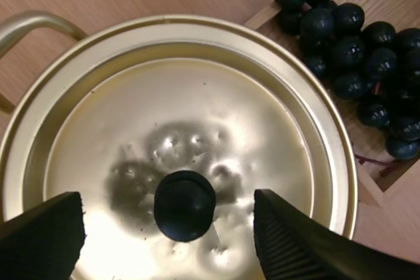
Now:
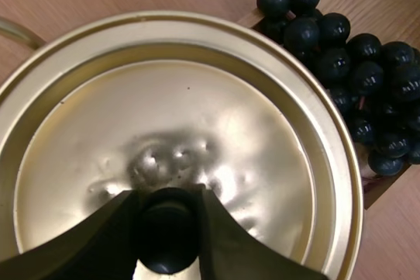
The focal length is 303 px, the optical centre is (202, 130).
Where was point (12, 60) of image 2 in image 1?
[53, 55]
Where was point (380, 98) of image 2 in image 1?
[395, 82]
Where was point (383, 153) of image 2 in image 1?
[400, 137]
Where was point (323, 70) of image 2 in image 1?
[338, 58]
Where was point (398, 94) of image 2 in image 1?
[411, 78]
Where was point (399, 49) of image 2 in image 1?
[414, 35]
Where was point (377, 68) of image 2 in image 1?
[391, 54]
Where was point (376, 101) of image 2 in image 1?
[391, 86]
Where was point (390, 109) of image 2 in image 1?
[406, 94]
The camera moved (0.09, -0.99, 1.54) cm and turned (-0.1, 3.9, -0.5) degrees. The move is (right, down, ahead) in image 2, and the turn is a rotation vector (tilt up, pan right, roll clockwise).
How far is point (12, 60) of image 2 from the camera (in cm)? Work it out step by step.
In image 1: (53, 55)
Lens distortion: small
With the camera's turn undone = (53, 55) rotated by (0.1, -3.9, 0.5) degrees = (27, 50)
Shift in x = 27 − 12 = 15 px
Pixels from centre = 27 − 202 = -175 px
Depth = (focal length × move right − pixels from centre × move ahead) ÷ shift = (303 × 0.09 − (-175) × 1.54) ÷ 15 = (27.27 − (-269.5)) ÷ 15 = 296.77 ÷ 15 = 19.8 cm
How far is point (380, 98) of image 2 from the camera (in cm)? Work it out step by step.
In image 1: (395, 82)
Lens distortion: small
With the camera's turn undone = (395, 82) rotated by (0.1, -3.9, 0.5) degrees = (368, 85)
Shift in y = 85 − 98 = -13 px
Pixels from centre = 85 − 130 = -45 px
Depth = (focal length × move down − pixels from centre × move ahead) ÷ shift = (303 × (-0.99) − (-45) × 1.54) ÷ (-13) = (-299.97 − (-69.3)) ÷ (-13) = -230.67 ÷ (-13) = 17.7 cm
